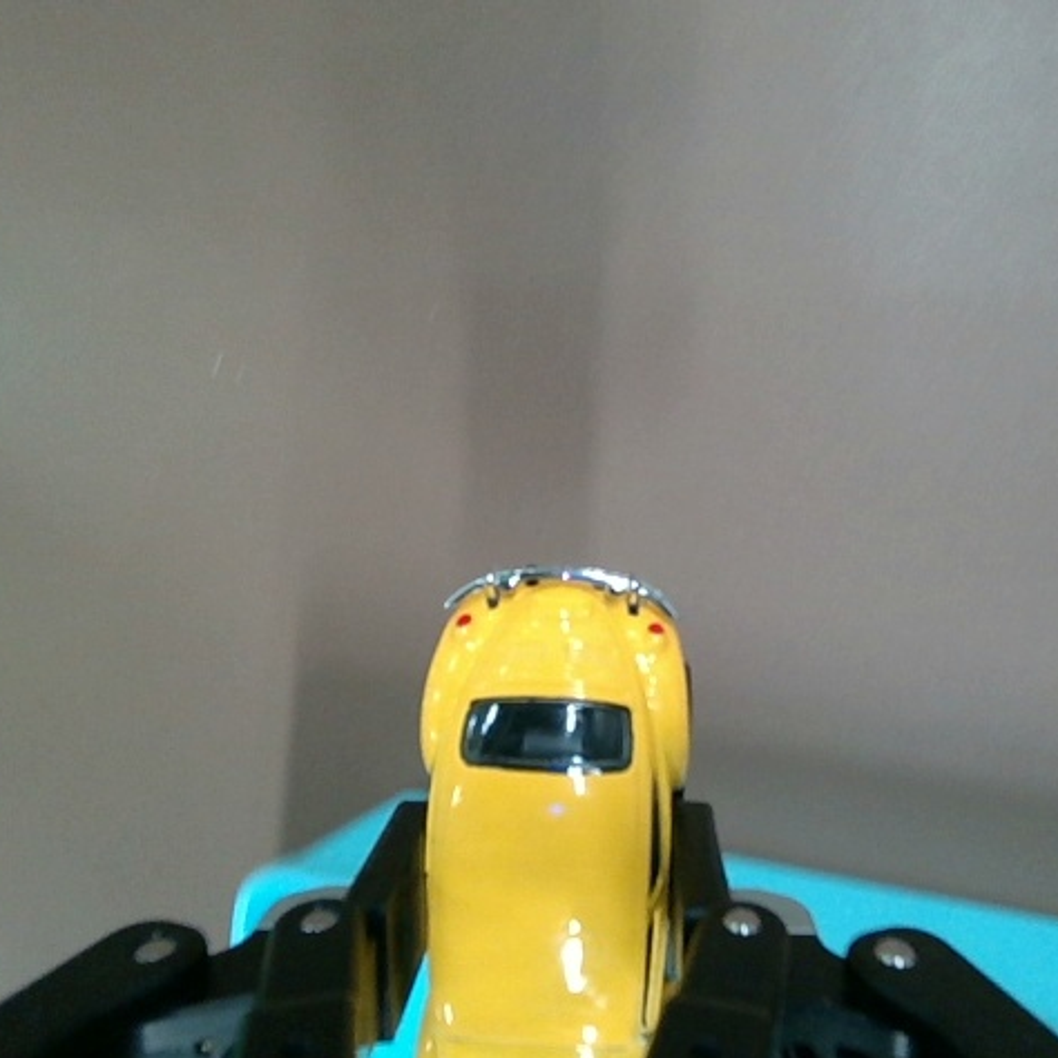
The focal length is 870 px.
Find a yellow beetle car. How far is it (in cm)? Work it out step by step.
Position in the image: (556, 681)
Edge pixels: (428, 818), (669, 820)
Size in pixels = √((669 - 428)² + (820 - 818)²) = 241 px
Real size ≈ 4.0 cm
Depth = focal length × real size / size in pixels = 870 × 4.0 / 241 = 14.4 cm
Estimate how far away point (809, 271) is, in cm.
31.6
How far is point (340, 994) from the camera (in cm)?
9.7
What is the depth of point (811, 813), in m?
0.328
